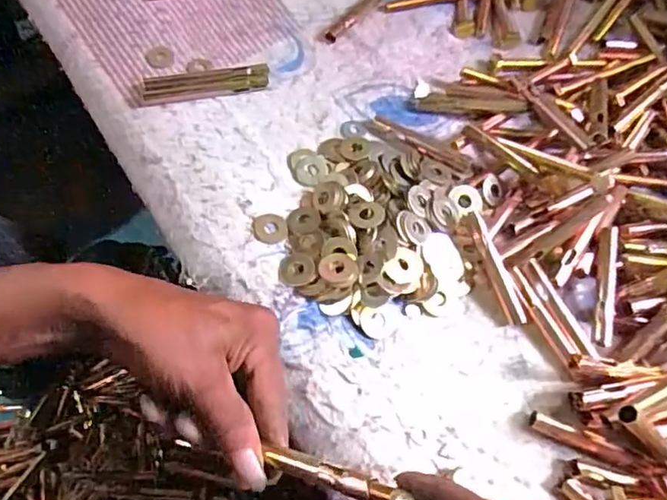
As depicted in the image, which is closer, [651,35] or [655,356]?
[655,356]

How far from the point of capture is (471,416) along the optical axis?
37.2 centimetres

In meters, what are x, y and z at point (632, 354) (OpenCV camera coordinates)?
(0.195, 0.069, 0.395)

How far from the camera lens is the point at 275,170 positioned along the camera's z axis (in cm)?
42.6

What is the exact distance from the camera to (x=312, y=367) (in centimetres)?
36.5

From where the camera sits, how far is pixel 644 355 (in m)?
0.40

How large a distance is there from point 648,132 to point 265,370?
14.84 inches

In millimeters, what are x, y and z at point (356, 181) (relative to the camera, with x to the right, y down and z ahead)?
(15, -51, 411)

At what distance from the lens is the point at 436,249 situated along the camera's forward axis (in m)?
0.41

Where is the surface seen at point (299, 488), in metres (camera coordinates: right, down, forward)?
(-0.038, 0.249, 0.582)

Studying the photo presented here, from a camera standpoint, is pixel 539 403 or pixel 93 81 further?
pixel 93 81

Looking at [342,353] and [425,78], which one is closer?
[342,353]

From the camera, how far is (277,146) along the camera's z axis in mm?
436

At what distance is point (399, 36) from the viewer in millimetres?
500

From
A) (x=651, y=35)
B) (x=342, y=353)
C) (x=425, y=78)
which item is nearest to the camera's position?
(x=342, y=353)

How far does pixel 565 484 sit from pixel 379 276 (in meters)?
0.17

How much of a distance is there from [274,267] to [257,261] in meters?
0.01

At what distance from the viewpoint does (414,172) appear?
1.423 ft

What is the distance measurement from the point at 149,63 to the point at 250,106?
9.4 centimetres

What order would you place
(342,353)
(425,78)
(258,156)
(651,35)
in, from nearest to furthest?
(342,353)
(258,156)
(425,78)
(651,35)

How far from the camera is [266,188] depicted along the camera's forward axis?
0.42 m

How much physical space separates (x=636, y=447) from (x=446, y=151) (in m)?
0.23

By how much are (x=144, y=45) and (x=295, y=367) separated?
11.72 inches
